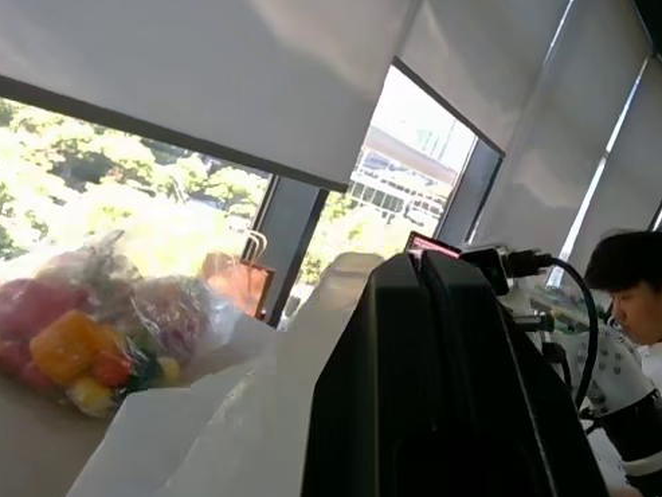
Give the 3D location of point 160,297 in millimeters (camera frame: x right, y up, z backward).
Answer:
(-198, -57, -636)

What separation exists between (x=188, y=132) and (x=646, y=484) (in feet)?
2.911

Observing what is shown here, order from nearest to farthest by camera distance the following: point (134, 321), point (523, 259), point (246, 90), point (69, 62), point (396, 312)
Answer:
point (396, 312) < point (523, 259) < point (134, 321) < point (69, 62) < point (246, 90)

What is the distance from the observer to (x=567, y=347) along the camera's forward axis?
14.50 inches

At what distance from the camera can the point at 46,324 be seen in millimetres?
521

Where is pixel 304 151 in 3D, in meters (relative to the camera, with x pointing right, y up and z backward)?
(-0.065, 0.241, -1.317)

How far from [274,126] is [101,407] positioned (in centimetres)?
81.9

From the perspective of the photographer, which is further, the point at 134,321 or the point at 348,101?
the point at 348,101

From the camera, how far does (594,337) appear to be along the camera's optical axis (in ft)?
1.232

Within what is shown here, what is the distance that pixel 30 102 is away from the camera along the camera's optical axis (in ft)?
2.566

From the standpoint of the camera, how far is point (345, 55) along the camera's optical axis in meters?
1.316

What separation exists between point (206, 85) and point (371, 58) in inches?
22.47

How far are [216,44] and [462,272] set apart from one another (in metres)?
1.010

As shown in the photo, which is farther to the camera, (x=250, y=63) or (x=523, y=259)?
(x=250, y=63)

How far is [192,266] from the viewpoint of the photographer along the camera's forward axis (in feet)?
2.335

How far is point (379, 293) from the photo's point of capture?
75 mm

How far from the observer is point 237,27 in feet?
3.308

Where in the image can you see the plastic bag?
(203, 465)
